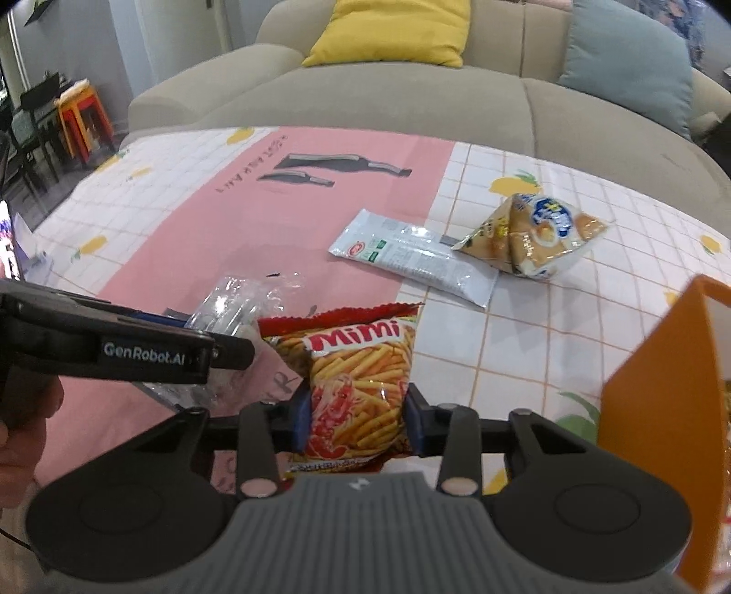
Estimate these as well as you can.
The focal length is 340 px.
Distance of the spot at column 260, row 463 from the lens? In centimeters, please.
6.4 centimeters
how far is the spot at column 503, row 288 from the spot at column 433, row 423 in real life
In centimeters, please.
19.2 centimeters
I want the one farther from the camera, the spot at column 435, row 365 or the spot at column 97, row 155.
the spot at column 97, row 155
What's the as-the-crow-flies distance from the spot at column 435, row 365 to the spot at column 260, row 463? In centimeters, please.
16.8 centimeters
